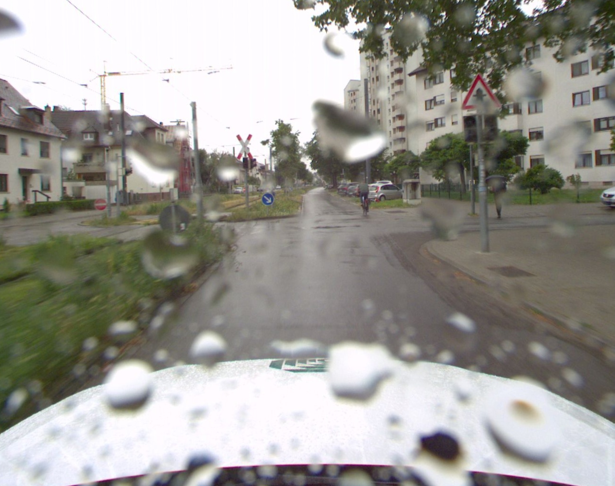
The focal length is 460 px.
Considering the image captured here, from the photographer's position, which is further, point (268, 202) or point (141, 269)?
point (268, 202)

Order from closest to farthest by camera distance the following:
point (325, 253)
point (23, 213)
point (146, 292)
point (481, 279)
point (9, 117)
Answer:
point (146, 292) → point (481, 279) → point (325, 253) → point (23, 213) → point (9, 117)

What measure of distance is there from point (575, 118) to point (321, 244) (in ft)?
133

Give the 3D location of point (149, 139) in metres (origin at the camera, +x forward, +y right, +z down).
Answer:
(56.28, -19.77, -12.85)

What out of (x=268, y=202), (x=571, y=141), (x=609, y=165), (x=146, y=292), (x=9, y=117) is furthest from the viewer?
(x=571, y=141)

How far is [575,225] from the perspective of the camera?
15.4 m

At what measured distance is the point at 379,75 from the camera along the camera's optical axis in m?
9.52

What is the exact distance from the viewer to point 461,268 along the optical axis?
324 inches

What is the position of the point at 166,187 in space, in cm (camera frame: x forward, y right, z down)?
(6042, -1880, -746)

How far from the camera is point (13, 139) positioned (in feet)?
109

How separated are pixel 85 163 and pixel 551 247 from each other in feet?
171

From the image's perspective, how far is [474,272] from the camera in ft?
25.8

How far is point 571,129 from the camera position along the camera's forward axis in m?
42.7

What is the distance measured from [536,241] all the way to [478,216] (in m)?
10.6

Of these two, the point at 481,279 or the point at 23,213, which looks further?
the point at 23,213

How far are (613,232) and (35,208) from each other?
32.3 meters

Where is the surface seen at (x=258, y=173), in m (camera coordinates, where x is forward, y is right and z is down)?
(22.36, -2.41, -3.39)

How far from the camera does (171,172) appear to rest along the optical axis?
2465 inches

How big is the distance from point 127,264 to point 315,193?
1652 centimetres

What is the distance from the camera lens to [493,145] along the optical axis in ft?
97.4

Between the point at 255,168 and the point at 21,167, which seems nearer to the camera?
the point at 255,168

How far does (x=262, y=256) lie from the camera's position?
2248 centimetres

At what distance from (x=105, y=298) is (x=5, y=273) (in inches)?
199
